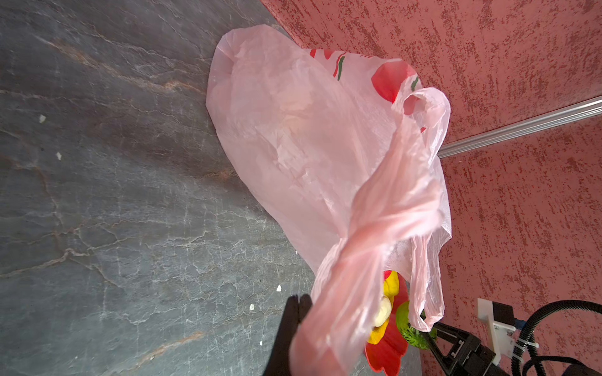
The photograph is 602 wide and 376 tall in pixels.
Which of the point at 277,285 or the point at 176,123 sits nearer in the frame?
the point at 176,123

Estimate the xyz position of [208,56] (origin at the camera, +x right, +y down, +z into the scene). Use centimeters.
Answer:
(-12.7, -17.2, 29.8)

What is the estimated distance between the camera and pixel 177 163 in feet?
0.78

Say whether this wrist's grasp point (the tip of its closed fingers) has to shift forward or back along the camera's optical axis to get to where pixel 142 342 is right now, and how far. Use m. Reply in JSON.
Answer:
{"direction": "forward", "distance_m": 0.092}

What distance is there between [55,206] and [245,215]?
172 millimetres

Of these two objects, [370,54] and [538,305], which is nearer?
[370,54]

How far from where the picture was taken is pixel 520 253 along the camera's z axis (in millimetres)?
620

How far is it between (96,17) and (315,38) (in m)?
0.41

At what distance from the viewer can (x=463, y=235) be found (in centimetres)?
72.0

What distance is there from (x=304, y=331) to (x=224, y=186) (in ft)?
0.76

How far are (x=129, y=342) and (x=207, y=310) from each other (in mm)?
67

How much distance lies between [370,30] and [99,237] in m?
0.57

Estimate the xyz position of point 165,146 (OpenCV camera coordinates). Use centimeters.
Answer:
(-14.6, -4.1, 23.2)

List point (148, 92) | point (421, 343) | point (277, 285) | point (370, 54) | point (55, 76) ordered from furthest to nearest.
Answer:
point (370, 54) → point (421, 343) → point (277, 285) → point (148, 92) → point (55, 76)

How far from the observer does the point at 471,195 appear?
0.74 meters

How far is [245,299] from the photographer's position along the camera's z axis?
264 mm

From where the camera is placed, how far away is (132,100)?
0.22 metres

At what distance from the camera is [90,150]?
186 millimetres

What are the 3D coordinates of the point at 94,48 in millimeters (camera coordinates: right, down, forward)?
(-197, -125, 204)

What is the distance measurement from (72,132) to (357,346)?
0.845 ft

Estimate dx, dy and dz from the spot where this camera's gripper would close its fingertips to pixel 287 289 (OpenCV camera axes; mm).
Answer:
(-17, 92, 221)

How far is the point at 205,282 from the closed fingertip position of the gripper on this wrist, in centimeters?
18.0

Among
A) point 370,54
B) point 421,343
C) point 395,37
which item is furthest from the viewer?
point 370,54

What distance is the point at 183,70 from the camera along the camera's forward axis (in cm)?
26.6

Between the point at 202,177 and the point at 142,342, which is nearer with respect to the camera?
the point at 142,342

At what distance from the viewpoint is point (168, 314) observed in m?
0.20

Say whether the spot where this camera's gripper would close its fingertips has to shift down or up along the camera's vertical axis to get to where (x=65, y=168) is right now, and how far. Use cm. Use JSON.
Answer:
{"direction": "up", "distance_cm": 6.5}
